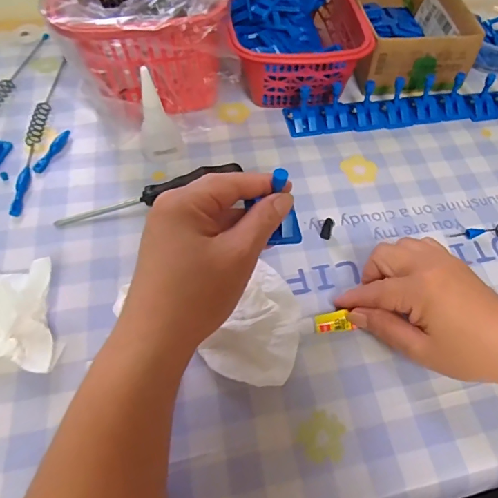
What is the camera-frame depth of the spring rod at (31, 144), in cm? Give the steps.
Opposite edges: (62, 59), (14, 217)
Actual size parallel to the image plane ≈ 16.5 cm
Size in pixels = √((62 - 14)² + (217 - 59)²) = 165 px
Focal length ≈ 430 px
Distance from the camera = focal length × actual size / size in pixels = 430 × 16.5 / 165 = 43.0 cm
